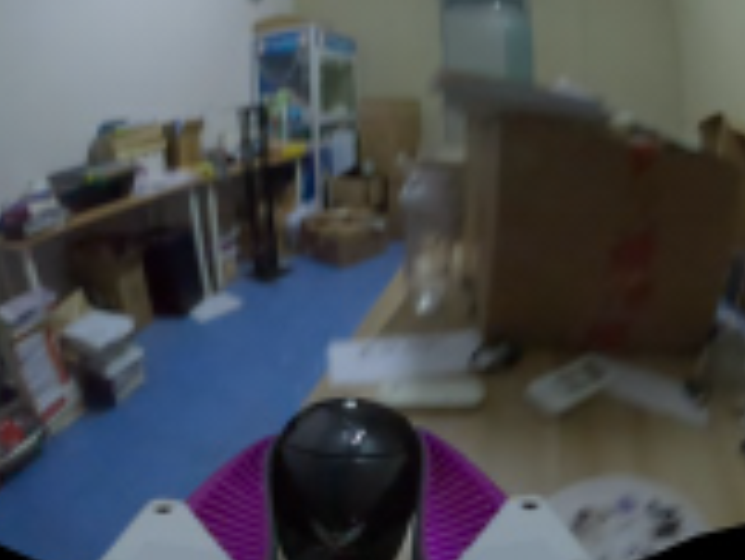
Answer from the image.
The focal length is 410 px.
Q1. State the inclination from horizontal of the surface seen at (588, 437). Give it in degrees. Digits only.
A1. 0

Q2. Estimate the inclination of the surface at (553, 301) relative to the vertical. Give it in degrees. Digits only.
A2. 3

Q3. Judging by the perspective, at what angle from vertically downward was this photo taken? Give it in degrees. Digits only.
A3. 67

